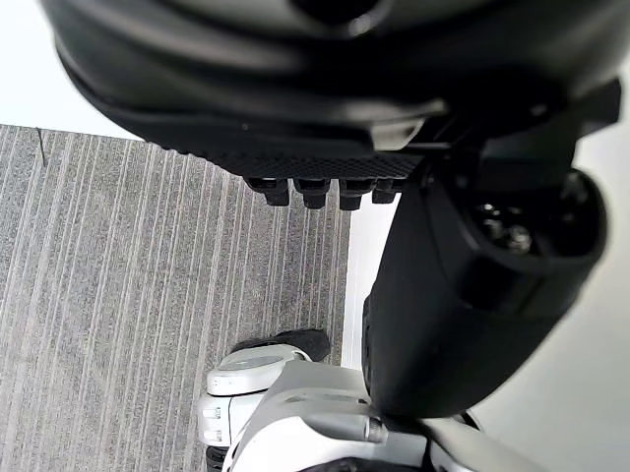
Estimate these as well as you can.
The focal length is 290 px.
<question>How far does the spot at pixel [282, 270] lie from the point of view of this shot?</question>
<answer>613mm</answer>
<question>Please report the distance between the lens and the spot at pixel [42, 343].</question>
<answer>526mm</answer>
<question>Kindly provide the distance between the spot at pixel [37, 253] and the spot at pixel [591, 309].</question>
<answer>791mm</answer>
<question>Going by depth from the camera, is the spot at pixel [262, 433] the nearer one relative to the spot at pixel [591, 309]?</question>
<answer>yes</answer>
<question>The spot at pixel [37, 253] — depth?</question>
<answer>547mm</answer>
<question>I need to know if the spot at pixel [598, 143] is closer than 100mm to the camera.</question>
<answer>no</answer>
<question>What distance separates the spot at pixel [262, 433] from the spot at pixel [118, 75]?</question>
<answer>111mm</answer>
